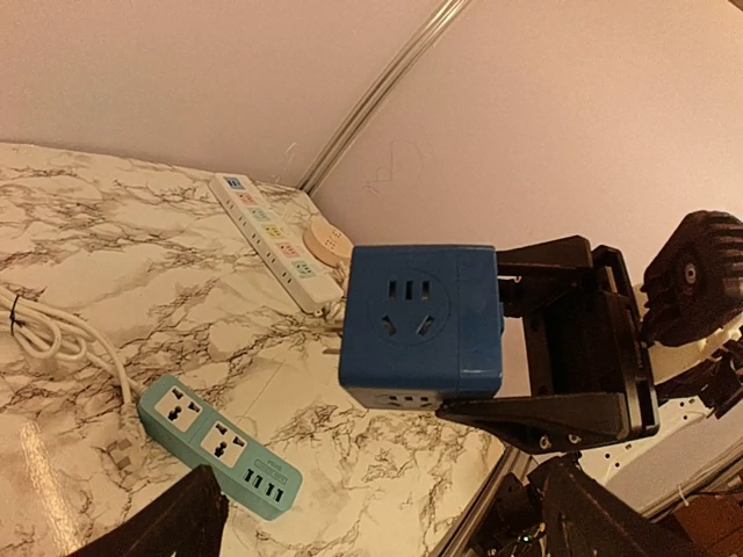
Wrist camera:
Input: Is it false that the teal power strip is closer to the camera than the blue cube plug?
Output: yes
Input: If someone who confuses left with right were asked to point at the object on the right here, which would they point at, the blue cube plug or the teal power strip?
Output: the teal power strip
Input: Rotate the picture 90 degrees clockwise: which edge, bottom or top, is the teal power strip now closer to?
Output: top
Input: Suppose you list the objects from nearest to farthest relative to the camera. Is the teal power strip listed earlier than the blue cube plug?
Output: no
